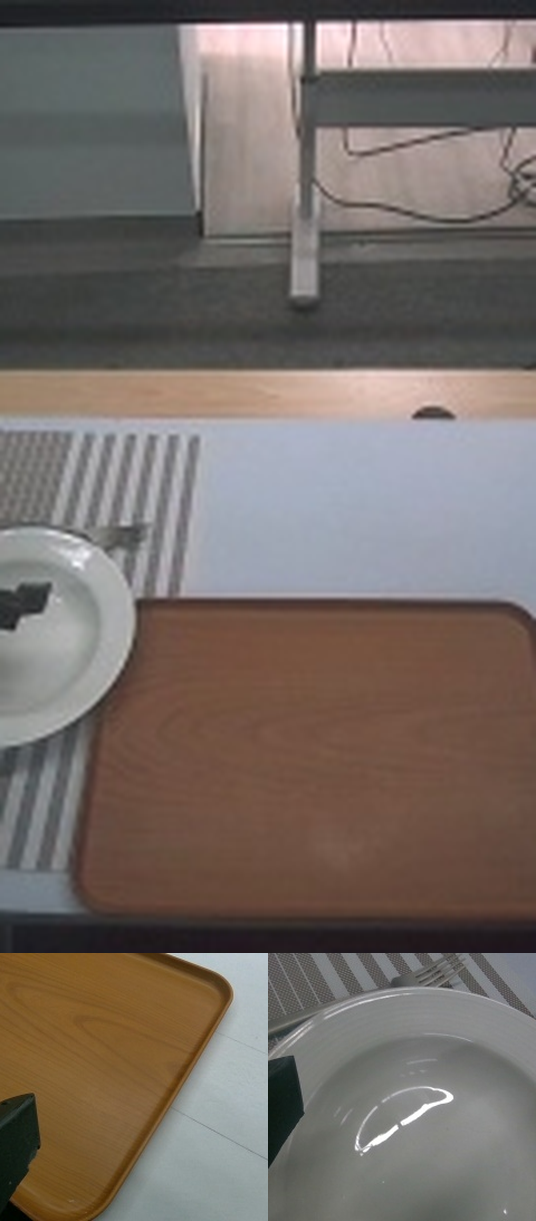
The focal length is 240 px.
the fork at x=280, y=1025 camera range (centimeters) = 17.2
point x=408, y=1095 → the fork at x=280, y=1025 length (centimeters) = 10.4
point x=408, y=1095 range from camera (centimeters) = 15.1
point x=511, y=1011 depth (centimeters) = 15.0
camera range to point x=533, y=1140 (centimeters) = 14.4
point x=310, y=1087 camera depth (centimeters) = 12.6
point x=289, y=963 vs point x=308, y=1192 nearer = point x=308, y=1192
